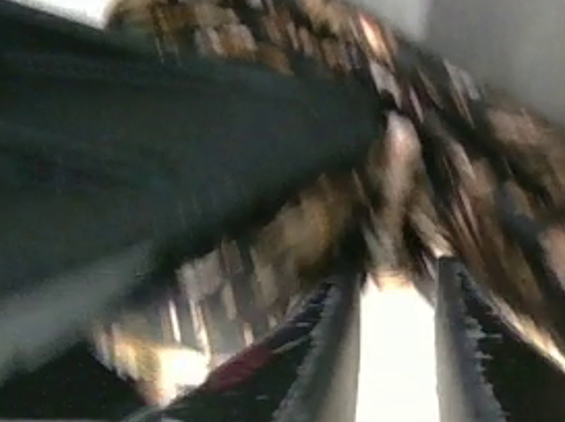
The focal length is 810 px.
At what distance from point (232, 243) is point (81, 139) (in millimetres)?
29

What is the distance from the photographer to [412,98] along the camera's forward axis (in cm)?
12.8

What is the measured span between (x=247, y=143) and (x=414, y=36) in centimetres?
3.1

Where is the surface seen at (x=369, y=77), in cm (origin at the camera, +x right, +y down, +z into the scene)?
(1.4, -2.2, 13.3)

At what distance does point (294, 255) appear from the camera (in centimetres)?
14.7

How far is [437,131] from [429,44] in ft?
0.051

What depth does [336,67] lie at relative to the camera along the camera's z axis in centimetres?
13.7

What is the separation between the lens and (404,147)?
0.446 feet

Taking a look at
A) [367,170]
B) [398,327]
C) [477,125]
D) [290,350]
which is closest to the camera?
[290,350]

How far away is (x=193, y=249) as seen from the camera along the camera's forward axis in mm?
128

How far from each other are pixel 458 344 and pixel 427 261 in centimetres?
5.2

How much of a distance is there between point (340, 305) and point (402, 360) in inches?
3.88

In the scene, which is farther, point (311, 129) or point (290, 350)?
point (311, 129)

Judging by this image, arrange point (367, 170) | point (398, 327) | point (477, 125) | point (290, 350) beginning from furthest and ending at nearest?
point (398, 327) → point (367, 170) → point (477, 125) → point (290, 350)

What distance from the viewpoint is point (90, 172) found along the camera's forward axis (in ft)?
0.411

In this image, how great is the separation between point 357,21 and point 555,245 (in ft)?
0.156

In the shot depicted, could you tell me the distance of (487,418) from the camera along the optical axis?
77 millimetres

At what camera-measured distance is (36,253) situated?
117 millimetres

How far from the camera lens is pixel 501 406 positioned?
81 millimetres

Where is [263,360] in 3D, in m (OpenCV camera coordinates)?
(-0.002, 0.017, 0.097)

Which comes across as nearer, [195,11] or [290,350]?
[290,350]

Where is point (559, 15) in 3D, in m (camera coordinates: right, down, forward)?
(0.034, -0.024, 0.096)
